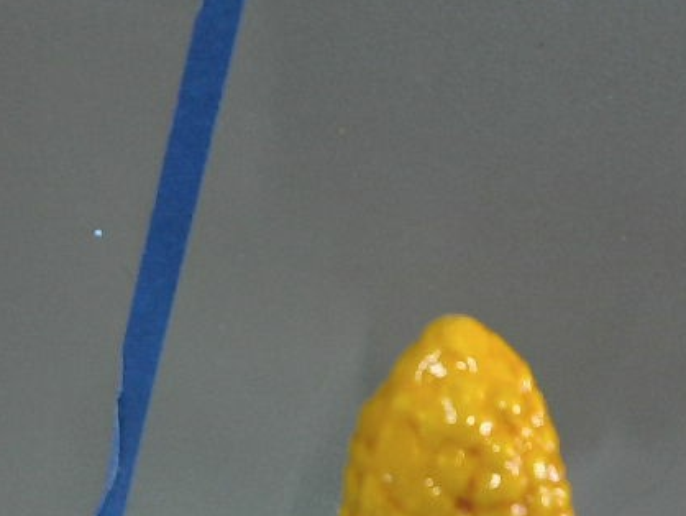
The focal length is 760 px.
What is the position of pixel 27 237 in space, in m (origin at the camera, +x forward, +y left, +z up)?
(0.194, 0.078, 0.005)

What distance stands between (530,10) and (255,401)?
0.376 ft

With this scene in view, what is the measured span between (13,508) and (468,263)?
5.62 inches

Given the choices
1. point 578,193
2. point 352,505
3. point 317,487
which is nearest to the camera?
point 352,505

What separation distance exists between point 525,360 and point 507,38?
7.5 centimetres

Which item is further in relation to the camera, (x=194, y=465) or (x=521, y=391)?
(x=194, y=465)

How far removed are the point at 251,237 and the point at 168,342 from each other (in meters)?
0.036

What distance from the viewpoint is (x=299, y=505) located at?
0.652 ft

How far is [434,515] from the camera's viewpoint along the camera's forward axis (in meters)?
0.135

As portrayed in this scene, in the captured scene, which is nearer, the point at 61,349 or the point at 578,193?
the point at 578,193

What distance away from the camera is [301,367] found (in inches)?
7.52

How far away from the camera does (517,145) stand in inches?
6.84

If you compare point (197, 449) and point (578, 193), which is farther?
point (197, 449)

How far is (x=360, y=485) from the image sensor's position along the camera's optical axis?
0.148 metres

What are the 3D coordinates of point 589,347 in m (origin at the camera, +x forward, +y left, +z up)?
(0.180, -0.060, -0.022)

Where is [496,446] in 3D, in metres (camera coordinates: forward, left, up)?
(0.139, -0.029, -0.035)

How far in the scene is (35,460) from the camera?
0.681 feet

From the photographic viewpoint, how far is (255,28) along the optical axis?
0.579 feet

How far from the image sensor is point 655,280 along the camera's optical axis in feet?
0.576

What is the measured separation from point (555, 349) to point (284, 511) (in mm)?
84

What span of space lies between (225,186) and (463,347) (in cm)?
6.9

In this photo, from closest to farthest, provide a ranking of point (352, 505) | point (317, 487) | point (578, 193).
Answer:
point (352, 505)
point (578, 193)
point (317, 487)

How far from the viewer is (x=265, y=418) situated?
7.69 inches
